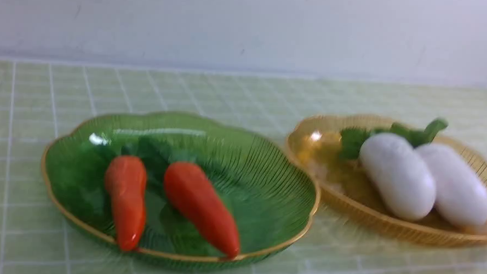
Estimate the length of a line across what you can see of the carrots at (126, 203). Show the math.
Actual span ≈ 2.7 cm
Edge pixels: (110, 203), (144, 203)
Apparent span = 144 − 110 = 34 px
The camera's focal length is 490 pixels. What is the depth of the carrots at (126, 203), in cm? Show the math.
Distance = focal length × actual span ÷ apparent span = 490 × 2.7 ÷ 34 = 38.9 cm
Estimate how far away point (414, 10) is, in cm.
84.1
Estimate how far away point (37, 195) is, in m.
0.45
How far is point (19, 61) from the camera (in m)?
0.72
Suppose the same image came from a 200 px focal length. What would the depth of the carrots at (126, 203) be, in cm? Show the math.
Distance = focal length × actual span ÷ apparent span = 200 × 2.7 ÷ 34 = 15.9 cm
